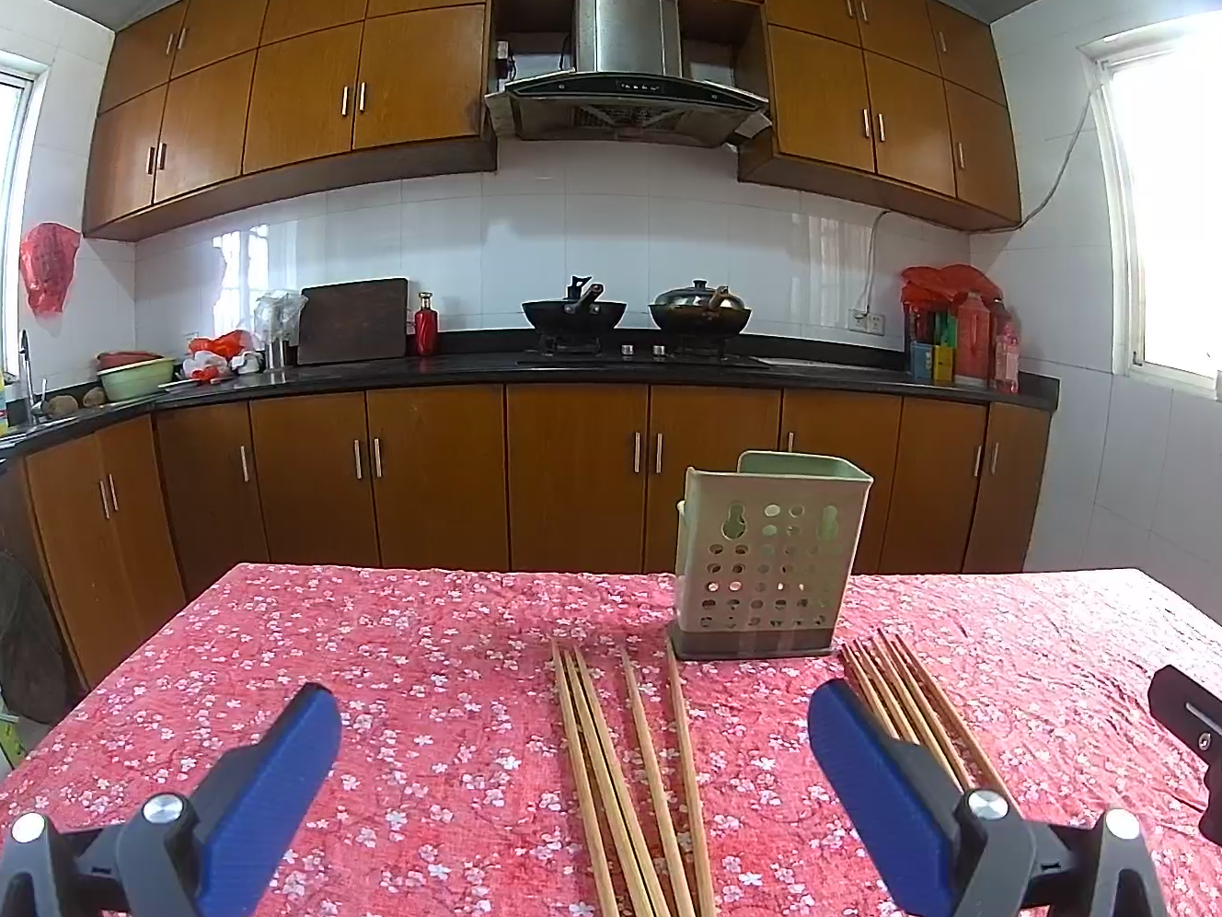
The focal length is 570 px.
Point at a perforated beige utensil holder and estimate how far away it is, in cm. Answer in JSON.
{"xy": [770, 531], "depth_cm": 36.8}
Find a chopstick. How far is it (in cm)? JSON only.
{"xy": [560, 677], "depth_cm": 37.5}
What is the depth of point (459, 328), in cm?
189.7
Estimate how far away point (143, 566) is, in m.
1.35
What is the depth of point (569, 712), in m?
0.34
